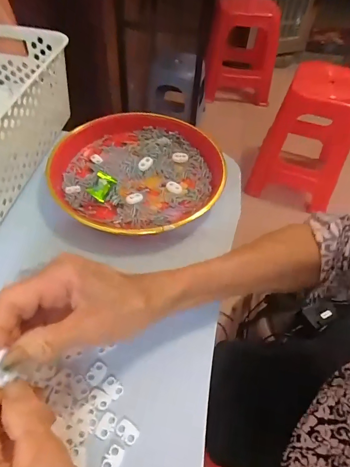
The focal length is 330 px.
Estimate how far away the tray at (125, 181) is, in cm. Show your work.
Opposite edges: (46, 173), (226, 173)
True size ≈ 23.4 cm
Apparent size = 226 - 46 = 180 px
Depth = focal length × true size / apparent size = 330 × 23.4 / 180 = 42.9 cm
